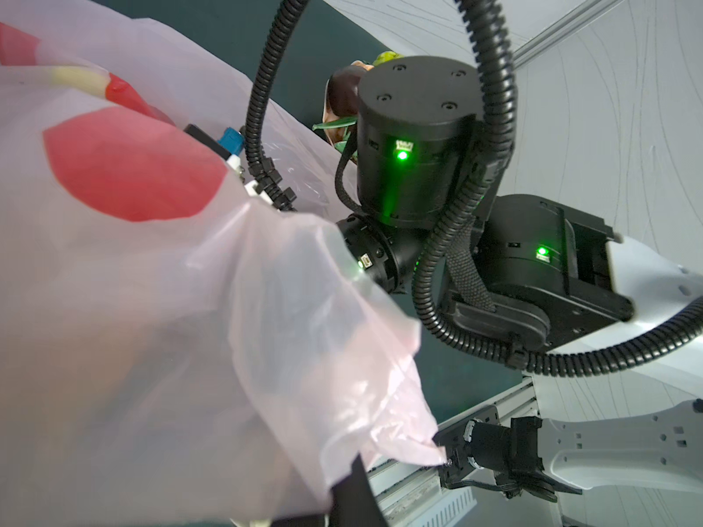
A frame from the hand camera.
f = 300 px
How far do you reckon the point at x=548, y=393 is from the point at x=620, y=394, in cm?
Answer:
12.3 centimeters
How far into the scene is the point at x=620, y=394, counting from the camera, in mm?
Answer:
642 millimeters
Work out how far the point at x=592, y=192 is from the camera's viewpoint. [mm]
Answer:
668 millimeters
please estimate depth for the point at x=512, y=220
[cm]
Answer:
17.1 centimeters
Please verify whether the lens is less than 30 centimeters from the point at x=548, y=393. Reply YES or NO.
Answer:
NO
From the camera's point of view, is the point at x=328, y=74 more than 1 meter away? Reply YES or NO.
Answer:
NO
